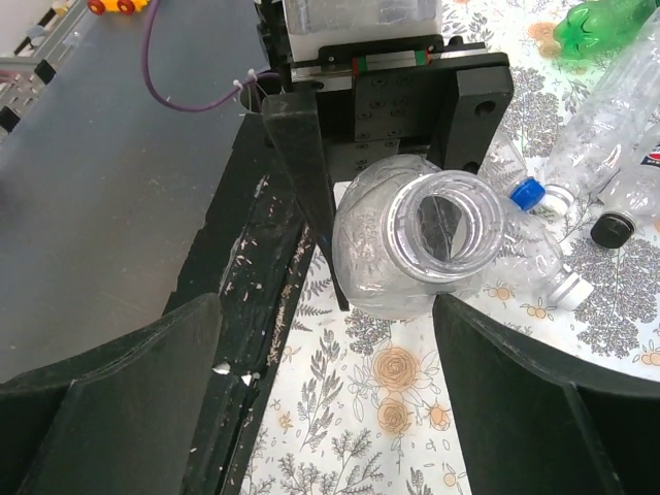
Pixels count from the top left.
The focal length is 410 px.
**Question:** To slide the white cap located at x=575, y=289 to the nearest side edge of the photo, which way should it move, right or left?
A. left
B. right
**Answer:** B. right

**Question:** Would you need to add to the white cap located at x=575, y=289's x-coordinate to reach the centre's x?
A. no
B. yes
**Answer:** A. no

